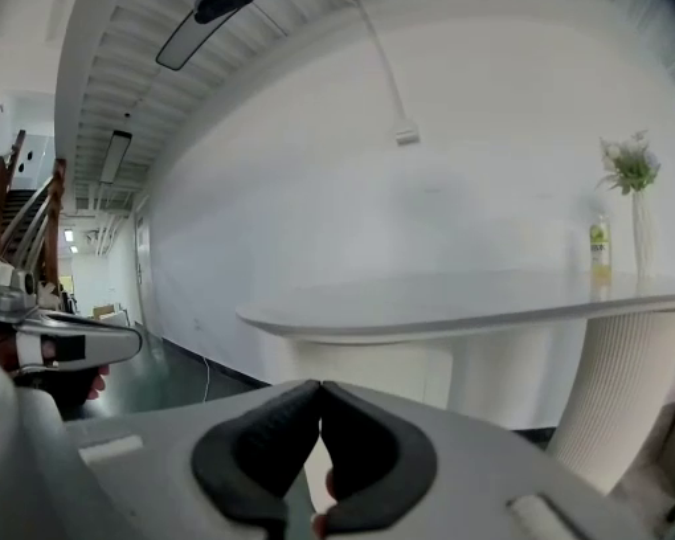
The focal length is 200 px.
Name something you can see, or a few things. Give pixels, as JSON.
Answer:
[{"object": "table", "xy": [465, 302]}, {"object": "vase", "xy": [643, 236]}, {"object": "bottle", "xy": [598, 246]}]

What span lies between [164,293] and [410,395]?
2.617m

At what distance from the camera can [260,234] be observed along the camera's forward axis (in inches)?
42.42

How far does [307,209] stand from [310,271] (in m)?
0.299

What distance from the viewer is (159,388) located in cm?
106.2

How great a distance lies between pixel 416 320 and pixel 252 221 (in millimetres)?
1130

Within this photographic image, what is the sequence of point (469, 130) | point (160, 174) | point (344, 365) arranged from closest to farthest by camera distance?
point (344, 365) → point (469, 130) → point (160, 174)

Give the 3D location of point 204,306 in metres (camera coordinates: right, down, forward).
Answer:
(-1.071, 0.285, 1.401)

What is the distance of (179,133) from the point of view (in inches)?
63.73

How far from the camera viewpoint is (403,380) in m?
0.268

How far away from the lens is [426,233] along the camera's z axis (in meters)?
0.719

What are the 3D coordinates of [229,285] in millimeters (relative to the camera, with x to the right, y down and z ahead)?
(-719, 96, 1225)

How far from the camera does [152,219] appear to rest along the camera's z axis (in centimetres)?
196.4

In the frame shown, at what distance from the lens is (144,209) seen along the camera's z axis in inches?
84.87

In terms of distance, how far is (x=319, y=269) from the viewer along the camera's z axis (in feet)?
3.023

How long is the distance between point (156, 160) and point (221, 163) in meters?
1.907

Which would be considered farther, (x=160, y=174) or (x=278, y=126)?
(x=160, y=174)

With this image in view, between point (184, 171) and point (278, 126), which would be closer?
point (278, 126)
